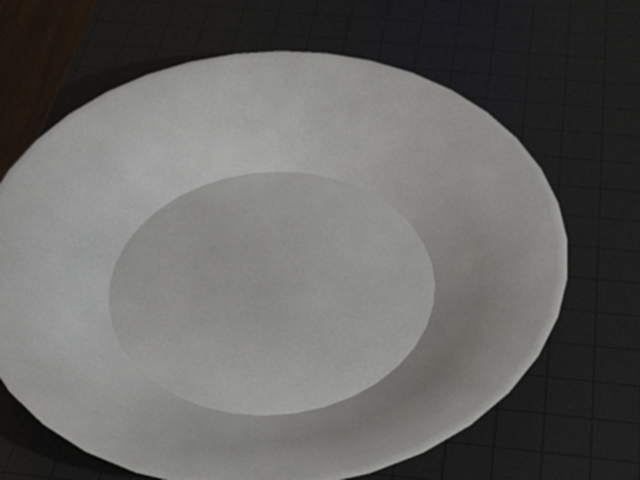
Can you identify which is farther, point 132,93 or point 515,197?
point 132,93

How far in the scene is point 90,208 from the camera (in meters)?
0.47

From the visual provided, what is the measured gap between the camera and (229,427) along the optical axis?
0.41 m

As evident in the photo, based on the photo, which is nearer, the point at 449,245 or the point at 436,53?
the point at 449,245

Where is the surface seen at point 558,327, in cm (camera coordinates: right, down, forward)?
(7.2, 2.6, 44.3)

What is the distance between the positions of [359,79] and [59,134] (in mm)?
101

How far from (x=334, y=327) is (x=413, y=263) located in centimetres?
3.6

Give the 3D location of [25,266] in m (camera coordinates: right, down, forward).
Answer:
(-0.089, 0.008, 0.444)

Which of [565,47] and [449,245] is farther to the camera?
[565,47]

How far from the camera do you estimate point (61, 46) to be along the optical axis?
3.162 ft

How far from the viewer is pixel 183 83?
494 mm

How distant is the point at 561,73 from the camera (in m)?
0.53

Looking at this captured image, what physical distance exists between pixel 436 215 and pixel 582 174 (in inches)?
2.23

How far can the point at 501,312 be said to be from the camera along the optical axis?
42.8 cm

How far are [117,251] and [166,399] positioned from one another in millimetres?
63

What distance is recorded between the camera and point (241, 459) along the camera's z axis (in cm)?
39.3

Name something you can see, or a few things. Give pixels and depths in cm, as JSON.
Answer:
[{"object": "plate", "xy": [274, 269], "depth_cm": 45.8}]

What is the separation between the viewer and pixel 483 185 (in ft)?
1.52
